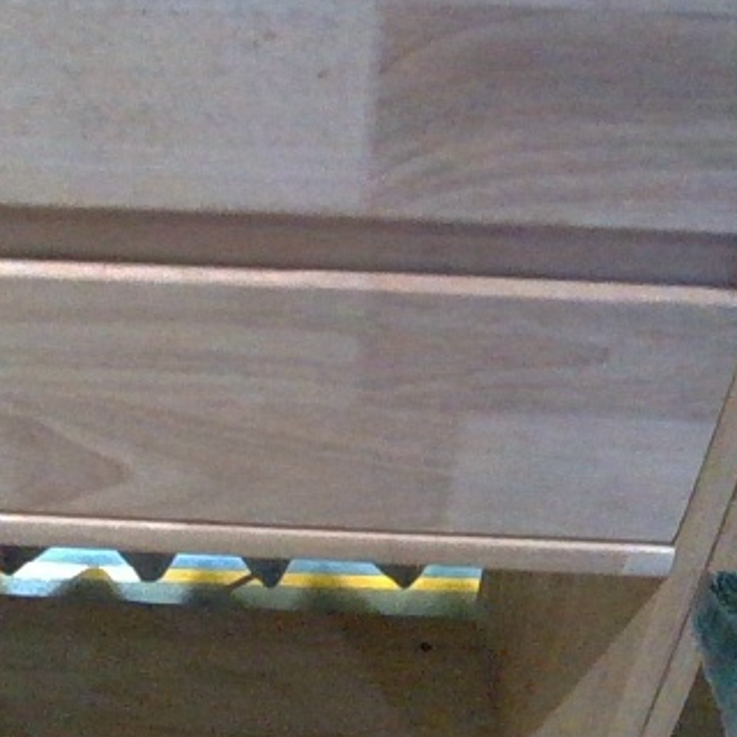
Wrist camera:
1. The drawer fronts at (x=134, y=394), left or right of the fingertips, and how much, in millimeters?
59 to the left
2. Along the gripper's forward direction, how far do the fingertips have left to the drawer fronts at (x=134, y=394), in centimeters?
29
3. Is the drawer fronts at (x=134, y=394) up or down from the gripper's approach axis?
down
